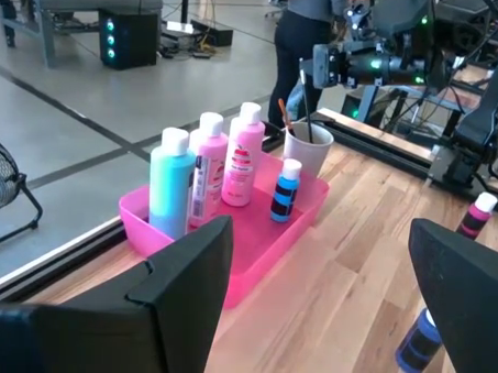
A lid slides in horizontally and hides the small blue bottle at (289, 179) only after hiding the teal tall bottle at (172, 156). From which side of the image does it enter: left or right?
left
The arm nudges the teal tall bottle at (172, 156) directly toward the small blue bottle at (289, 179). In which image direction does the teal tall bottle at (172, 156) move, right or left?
right
